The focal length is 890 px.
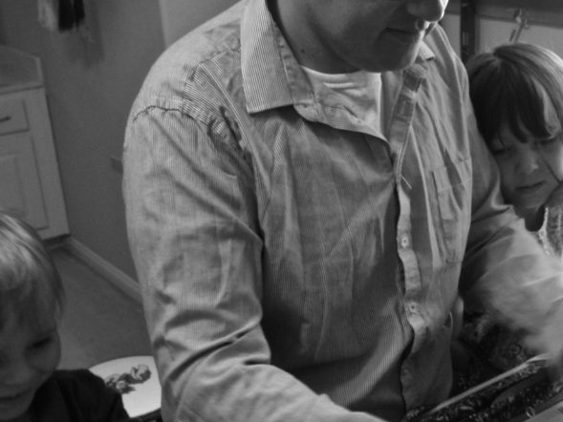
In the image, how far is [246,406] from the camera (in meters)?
0.85

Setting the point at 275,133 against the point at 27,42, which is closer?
the point at 275,133

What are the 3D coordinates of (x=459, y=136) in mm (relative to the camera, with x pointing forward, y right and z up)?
(1220, 248, 105)

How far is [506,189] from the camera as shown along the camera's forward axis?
4.88 ft

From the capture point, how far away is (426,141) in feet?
3.78

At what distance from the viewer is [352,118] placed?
1.05m

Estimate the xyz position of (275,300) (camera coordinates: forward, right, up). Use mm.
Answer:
(1023, -6, -103)

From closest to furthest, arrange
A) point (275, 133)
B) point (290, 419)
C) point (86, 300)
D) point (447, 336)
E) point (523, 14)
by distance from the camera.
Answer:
point (290, 419)
point (275, 133)
point (447, 336)
point (523, 14)
point (86, 300)

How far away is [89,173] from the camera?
12.1 ft

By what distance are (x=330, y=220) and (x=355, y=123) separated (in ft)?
0.39

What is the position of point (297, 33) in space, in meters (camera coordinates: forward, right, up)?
(1.06, 0.02, 0.21)

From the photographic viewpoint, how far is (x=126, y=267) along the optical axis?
11.9 ft

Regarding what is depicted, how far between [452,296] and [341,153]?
286mm

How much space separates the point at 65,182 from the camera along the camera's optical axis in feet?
13.3

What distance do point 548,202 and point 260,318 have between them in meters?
0.78

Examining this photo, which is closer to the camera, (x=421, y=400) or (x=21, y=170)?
(x=421, y=400)

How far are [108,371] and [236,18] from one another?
1.65 m

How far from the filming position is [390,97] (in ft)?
3.74

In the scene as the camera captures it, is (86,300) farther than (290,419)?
Yes

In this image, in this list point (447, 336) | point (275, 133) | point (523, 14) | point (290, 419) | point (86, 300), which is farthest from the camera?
point (86, 300)

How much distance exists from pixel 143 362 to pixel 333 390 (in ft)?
5.01

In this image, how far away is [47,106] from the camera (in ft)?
12.9

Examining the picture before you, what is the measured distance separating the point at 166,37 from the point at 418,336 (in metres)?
1.91
